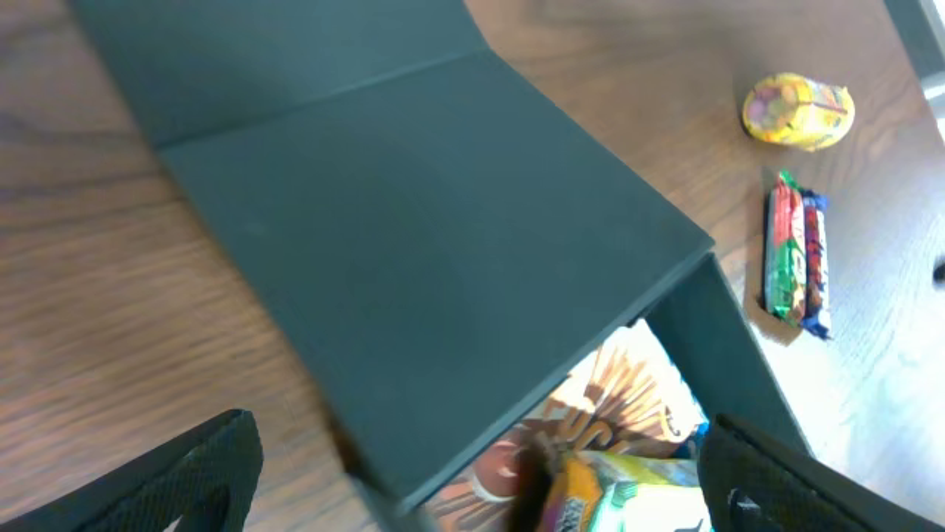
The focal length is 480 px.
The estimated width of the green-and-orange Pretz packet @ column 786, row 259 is 1.2 in.
